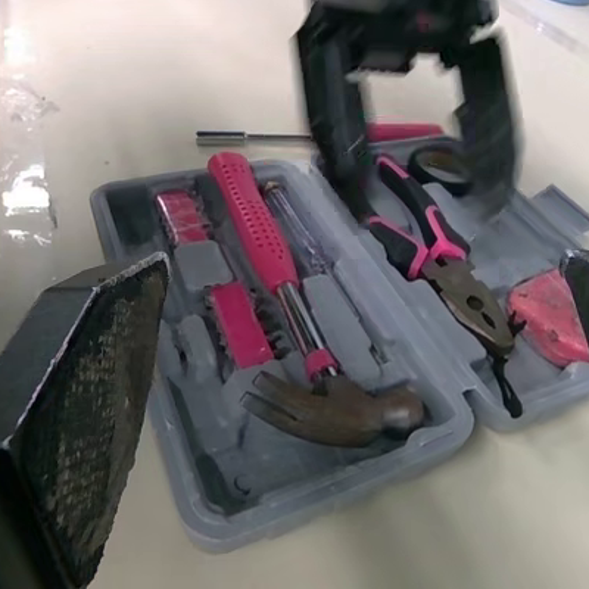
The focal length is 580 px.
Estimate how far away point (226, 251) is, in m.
0.293
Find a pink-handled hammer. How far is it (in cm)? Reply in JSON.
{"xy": [283, 289], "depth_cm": 26.8}
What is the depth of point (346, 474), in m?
0.211
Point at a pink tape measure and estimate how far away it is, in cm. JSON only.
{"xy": [552, 317], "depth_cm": 27.9}
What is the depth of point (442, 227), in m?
0.313
